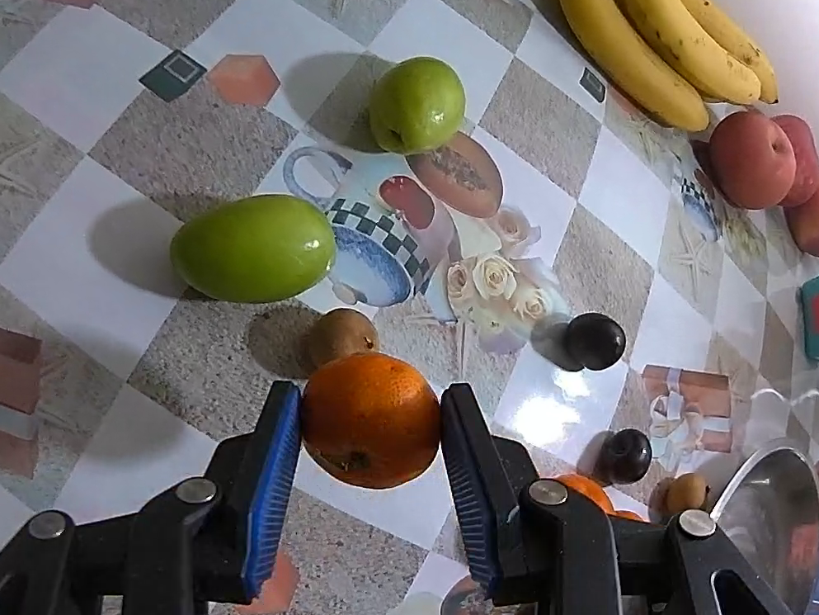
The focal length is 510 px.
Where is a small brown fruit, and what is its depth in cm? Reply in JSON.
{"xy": [340, 334], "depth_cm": 17.1}
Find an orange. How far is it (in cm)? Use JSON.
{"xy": [367, 409], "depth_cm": 11.3}
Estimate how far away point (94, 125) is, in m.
0.182
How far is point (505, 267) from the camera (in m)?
0.227
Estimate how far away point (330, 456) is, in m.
0.116
